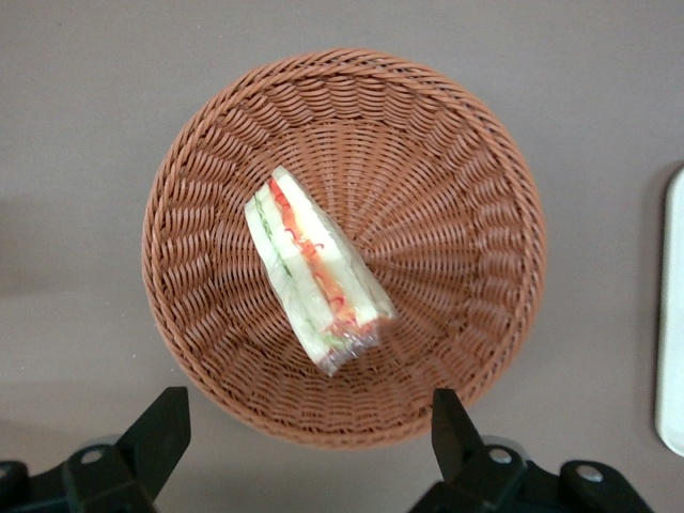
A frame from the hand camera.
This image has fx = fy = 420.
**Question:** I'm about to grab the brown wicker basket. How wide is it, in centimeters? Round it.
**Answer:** I'd estimate 29 cm.

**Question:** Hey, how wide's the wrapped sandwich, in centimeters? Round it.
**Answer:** Roughly 6 cm.

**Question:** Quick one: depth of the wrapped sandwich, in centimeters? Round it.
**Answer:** The depth is 24 cm.

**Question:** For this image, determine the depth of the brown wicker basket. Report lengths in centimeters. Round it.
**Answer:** Roughly 33 cm from the viewpoint.

